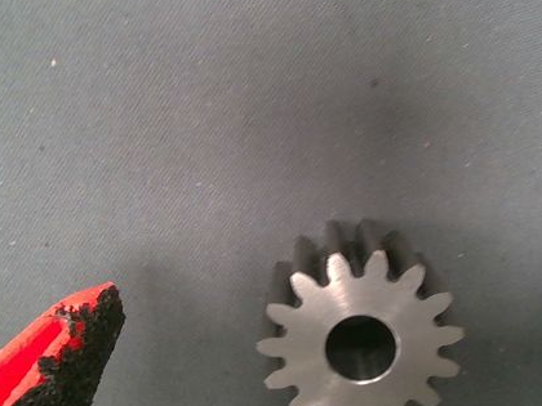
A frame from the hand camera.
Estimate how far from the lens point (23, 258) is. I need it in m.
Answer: around 0.132 m
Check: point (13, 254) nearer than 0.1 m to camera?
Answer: no
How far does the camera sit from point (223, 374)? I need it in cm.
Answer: around 13.7 cm
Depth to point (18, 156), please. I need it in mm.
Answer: around 125 mm
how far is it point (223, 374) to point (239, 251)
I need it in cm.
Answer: around 3.5 cm
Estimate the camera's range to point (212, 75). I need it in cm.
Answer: around 11.8 cm
